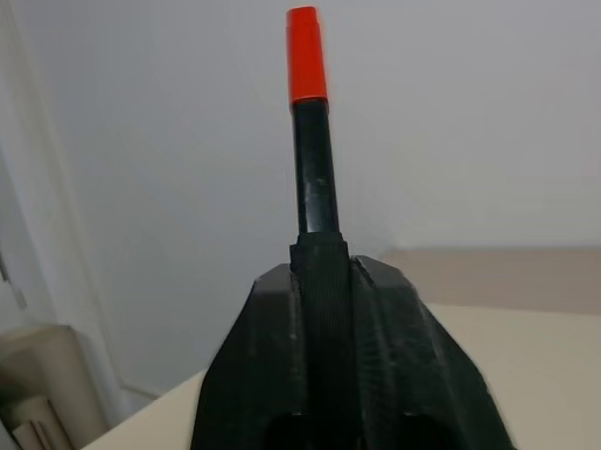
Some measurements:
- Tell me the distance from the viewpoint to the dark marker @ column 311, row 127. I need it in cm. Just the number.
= 10.9
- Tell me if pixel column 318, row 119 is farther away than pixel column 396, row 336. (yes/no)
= Yes.
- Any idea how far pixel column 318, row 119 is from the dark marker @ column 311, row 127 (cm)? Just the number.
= 0.3
